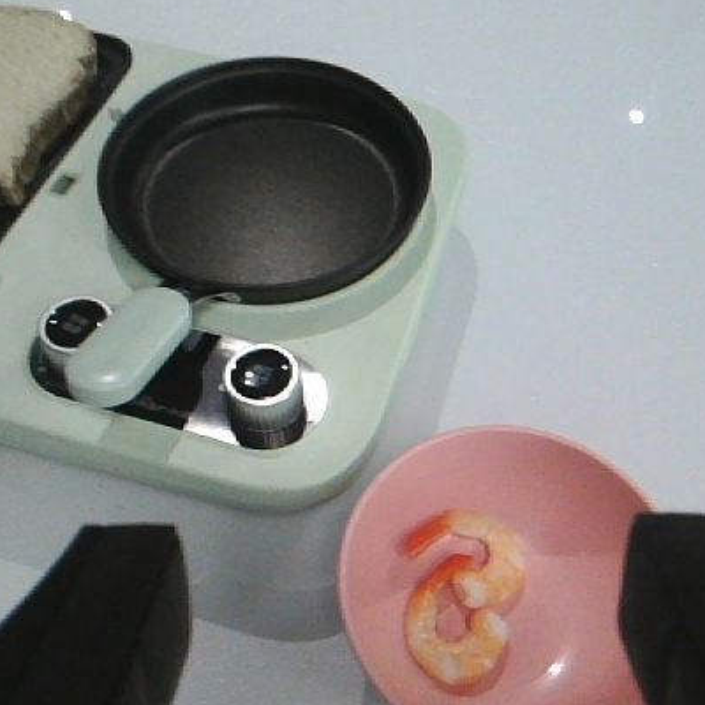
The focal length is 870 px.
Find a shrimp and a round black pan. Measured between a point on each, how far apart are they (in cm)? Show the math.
Shrimp: pixel (462, 661), depth ≈ 35.0 cm
Round black pan: pixel (261, 180), depth ≈ 45.9 cm
Offset across the image ≈ 23.5 cm
Depth offset = 45.9 − 35.0 = 10.9 cm
Distance = √(offset across the image² + depth offset²) = √(23.5² + 10.9²) = 25.9 cm
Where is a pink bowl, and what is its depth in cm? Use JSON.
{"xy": [563, 700], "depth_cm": 34.1}
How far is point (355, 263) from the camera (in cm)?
40.2
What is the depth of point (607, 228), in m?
0.522
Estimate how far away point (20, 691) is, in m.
0.078
